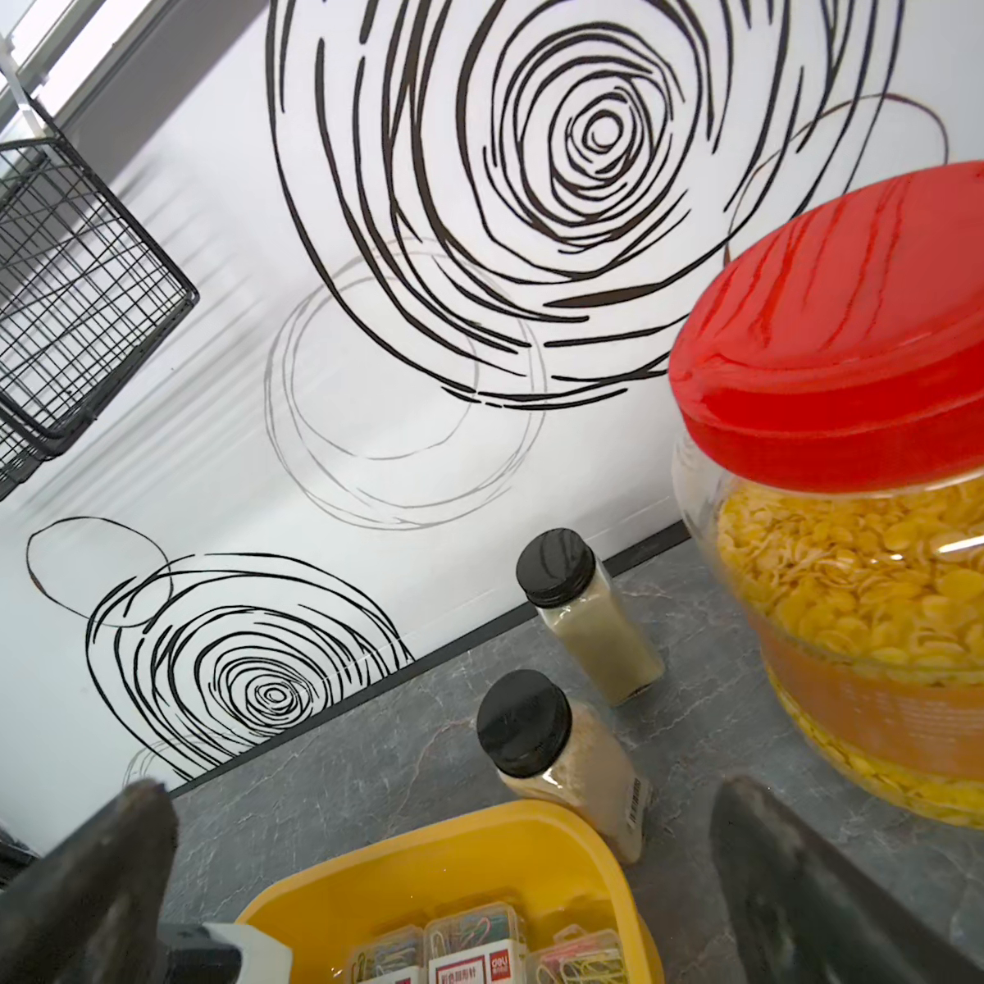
Estimate the sideways and vertical offset of the jar seen at column 959, row 456 from the gripper's line of sight.
[A] left 11.8 cm and down 3.8 cm
[B] right 11.8 cm and up 3.8 cm
[C] right 11.8 cm and down 3.8 cm
[D] left 11.8 cm and up 3.8 cm
Answer: B
How far must you still advance to be level with the jar seen at column 959, row 456?
[A] 21.0 cm
[B] 2.8 cm
[C] 10.8 cm
[D] 5.5 cm
Answer: D
